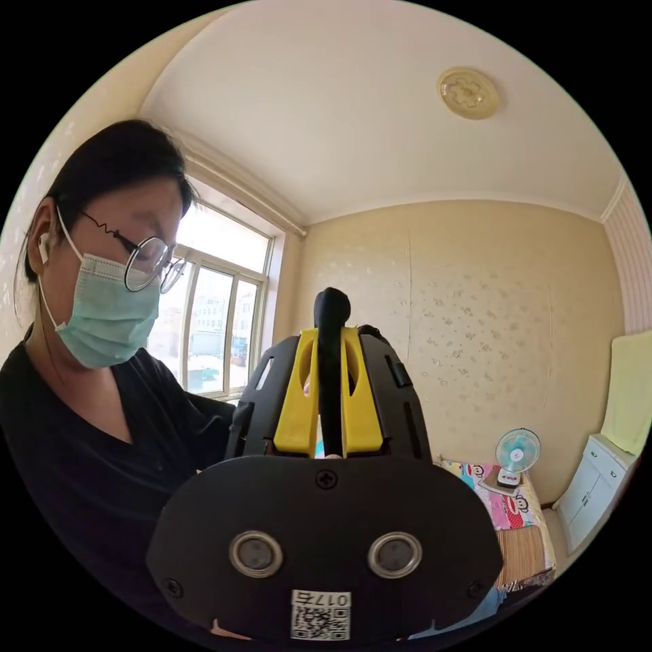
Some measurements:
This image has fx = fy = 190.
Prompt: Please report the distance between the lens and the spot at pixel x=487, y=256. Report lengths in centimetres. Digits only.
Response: 142.0

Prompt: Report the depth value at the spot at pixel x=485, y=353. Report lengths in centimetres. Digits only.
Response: 139.4

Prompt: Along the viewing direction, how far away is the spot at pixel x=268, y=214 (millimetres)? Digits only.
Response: 2149

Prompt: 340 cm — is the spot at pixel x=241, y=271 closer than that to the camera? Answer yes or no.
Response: yes

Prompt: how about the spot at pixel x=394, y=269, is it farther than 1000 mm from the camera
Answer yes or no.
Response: yes

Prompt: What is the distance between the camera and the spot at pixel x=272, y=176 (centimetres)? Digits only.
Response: 175.3

